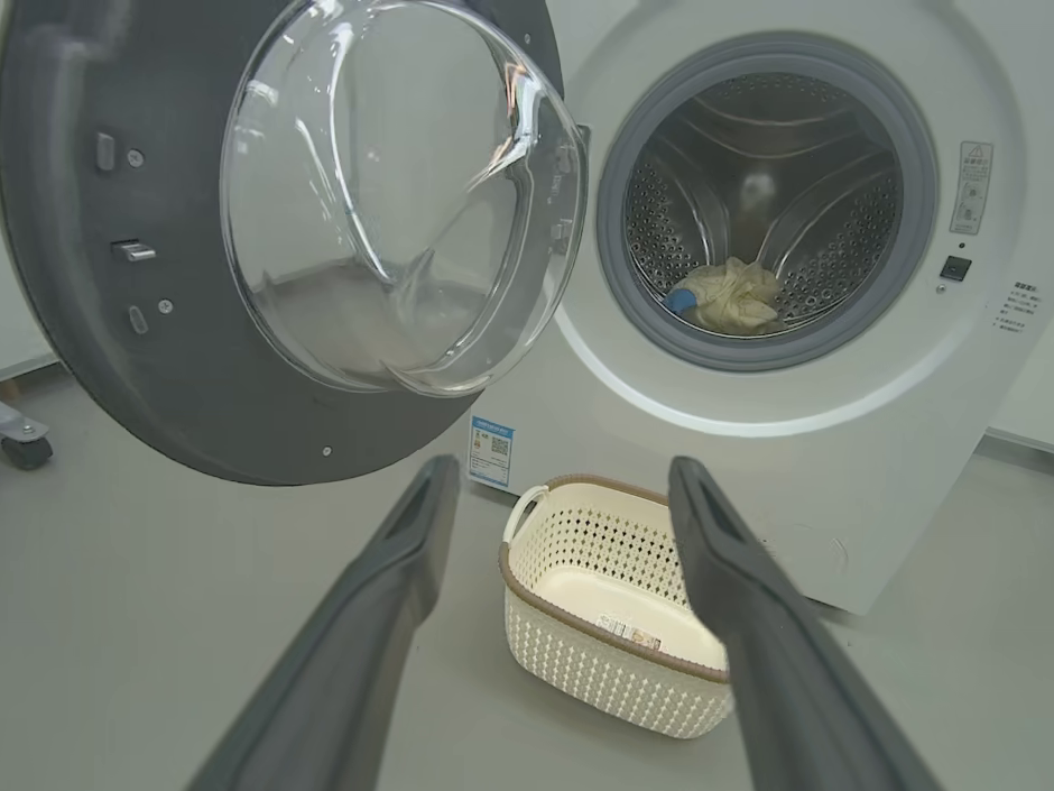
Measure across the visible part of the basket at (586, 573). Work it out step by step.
Physical span: about 28.2 cm
Opposite edges: (550, 482), (649, 729)
Apparent span = sqrt((649 - 550)^2 + (729 - 482)^2) = 266 px
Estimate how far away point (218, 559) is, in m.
0.687
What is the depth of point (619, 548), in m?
0.727
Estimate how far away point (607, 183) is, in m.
0.602
